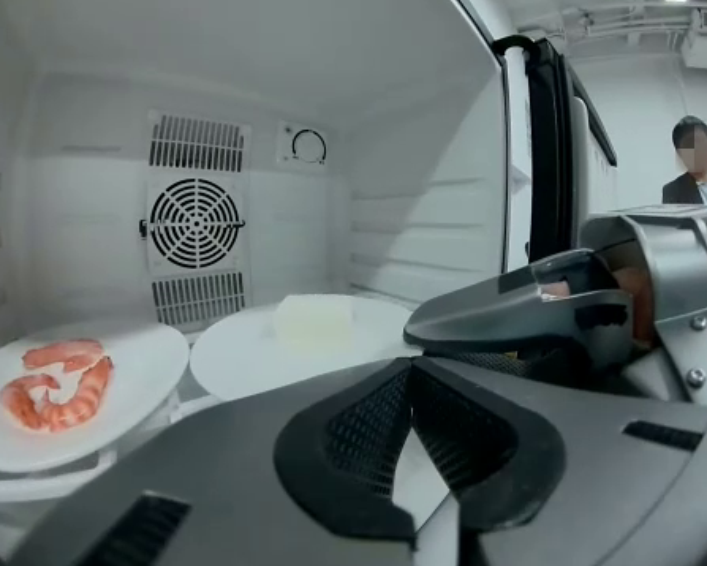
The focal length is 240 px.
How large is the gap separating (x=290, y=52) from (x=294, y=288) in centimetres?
23.8

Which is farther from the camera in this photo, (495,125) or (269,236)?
(269,236)

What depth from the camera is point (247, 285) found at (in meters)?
0.257

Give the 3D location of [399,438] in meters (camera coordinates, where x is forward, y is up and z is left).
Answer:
(0.103, -0.073, -0.018)

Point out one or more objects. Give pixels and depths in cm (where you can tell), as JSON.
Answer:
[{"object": "pale block", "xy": [302, 332]}, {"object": "person", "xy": [704, 177]}, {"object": "fan grille", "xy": [193, 225], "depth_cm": 20.3}, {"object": "shrimp plate", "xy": [56, 389]}]

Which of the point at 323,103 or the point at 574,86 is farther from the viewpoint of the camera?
the point at 323,103

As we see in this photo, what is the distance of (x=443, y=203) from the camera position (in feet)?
0.642

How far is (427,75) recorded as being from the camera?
149mm

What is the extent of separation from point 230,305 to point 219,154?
0.497 feet

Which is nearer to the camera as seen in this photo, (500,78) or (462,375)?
(462,375)

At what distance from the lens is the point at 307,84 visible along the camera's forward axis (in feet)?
0.608

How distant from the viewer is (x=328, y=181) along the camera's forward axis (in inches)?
11.20

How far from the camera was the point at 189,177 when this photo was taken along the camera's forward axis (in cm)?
19.5

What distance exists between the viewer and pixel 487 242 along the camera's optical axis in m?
0.173

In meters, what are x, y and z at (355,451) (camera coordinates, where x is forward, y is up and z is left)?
(0.077, -0.058, 0.002)

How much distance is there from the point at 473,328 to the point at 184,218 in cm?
23.9

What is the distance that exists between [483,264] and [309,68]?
0.751 ft

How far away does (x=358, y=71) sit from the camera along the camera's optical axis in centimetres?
16.0
